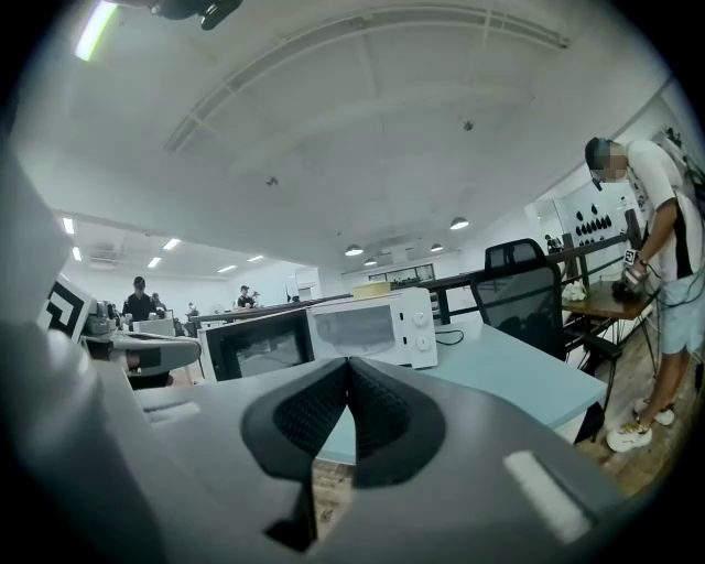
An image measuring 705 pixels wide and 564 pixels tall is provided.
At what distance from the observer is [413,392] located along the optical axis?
0.207ft

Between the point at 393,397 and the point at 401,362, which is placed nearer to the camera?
the point at 393,397

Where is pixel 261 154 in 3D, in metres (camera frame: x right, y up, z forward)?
(-1.425, 1.972, 2.138)

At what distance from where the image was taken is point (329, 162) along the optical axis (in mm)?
2700

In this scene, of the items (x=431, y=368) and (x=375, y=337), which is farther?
(x=375, y=337)

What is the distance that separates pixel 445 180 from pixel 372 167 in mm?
1649

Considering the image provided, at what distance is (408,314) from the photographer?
0.55 meters

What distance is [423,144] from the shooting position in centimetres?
236.9

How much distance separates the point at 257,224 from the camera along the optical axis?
3.19 m

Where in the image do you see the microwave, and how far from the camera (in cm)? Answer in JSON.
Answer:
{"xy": [369, 328], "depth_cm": 65.7}

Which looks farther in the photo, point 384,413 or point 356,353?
point 356,353

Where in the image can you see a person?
(659,255)

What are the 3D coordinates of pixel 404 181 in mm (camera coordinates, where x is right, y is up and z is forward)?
(1174, 2081, 3225)

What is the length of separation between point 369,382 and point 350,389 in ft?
0.08

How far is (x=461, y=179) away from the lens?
2.96m

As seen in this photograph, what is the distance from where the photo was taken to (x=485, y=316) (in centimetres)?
88.2

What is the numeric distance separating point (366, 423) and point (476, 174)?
4434 millimetres

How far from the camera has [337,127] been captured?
82.99 inches

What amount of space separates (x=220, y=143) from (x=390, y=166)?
9.715ft
